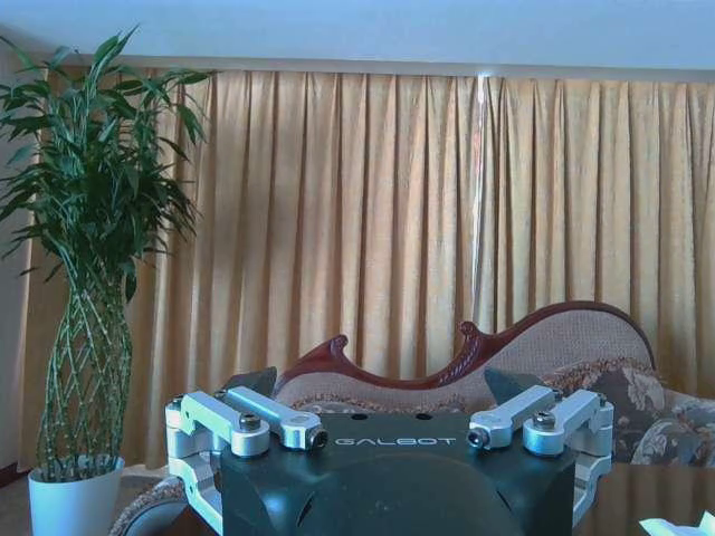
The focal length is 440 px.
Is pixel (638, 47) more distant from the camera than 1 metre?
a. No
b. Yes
b
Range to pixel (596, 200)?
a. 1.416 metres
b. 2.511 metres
b
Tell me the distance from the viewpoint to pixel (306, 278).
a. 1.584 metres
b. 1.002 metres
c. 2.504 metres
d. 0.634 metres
c
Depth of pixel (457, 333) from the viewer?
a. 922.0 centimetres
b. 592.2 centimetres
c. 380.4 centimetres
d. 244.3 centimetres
d
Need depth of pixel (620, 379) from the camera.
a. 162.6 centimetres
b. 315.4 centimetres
a
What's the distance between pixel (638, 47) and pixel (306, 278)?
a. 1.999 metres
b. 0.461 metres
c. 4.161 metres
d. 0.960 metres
a
